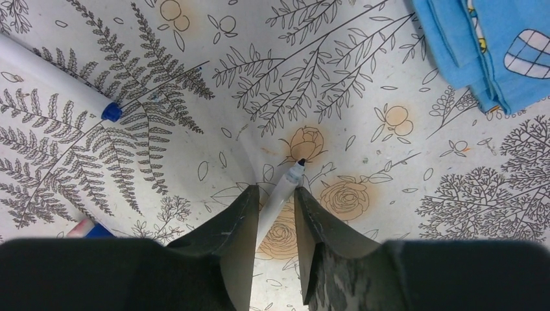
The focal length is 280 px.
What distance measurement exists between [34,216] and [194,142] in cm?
11.7

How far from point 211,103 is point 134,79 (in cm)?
3.7

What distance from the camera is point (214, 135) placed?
0.139 m

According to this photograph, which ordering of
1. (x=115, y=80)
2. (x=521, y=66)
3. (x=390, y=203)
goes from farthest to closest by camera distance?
(x=390, y=203) → (x=115, y=80) → (x=521, y=66)

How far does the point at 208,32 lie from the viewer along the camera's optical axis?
11.8 cm

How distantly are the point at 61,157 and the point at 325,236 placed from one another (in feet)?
0.485

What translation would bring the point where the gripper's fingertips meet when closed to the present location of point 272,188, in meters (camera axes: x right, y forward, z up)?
(-0.002, 0.002, 0.002)

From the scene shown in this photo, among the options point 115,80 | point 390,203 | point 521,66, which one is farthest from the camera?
point 390,203

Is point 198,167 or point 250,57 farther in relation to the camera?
point 198,167

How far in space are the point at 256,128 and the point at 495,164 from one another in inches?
4.72

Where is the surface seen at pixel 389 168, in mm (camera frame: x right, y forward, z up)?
(57, 142, -5)

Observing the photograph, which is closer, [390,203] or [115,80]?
[115,80]

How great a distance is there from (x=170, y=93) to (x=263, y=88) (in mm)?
44

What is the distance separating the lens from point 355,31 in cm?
11.5

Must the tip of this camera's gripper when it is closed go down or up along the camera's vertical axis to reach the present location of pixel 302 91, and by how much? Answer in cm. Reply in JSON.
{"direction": "up", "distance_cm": 4.9}

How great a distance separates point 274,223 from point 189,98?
8.2cm

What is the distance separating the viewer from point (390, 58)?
119mm

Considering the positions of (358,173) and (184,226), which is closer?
(358,173)

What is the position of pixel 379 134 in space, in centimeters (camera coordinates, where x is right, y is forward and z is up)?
(4.9, 13.4, 1.2)

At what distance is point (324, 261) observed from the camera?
0.202ft

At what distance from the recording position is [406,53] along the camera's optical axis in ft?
0.387

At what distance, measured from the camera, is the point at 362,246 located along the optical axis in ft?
0.238

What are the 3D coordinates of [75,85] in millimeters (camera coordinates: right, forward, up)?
(-91, 125, 33)

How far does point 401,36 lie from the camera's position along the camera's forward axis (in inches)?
4.53

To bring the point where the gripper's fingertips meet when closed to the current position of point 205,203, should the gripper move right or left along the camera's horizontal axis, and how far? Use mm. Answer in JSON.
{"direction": "left", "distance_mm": 39}

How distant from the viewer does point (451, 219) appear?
0.505 ft

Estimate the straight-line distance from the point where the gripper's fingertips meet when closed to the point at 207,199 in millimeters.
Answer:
39
